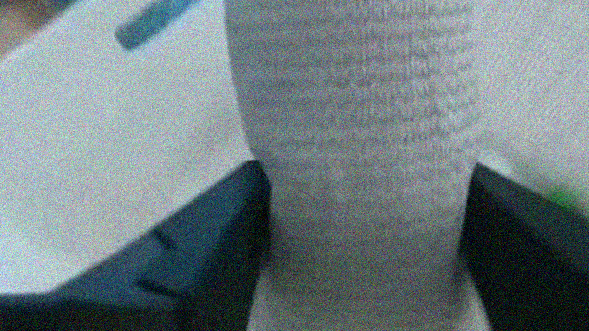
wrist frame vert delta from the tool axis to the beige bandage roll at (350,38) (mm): 35 up
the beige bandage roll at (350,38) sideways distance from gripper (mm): 6 to the left
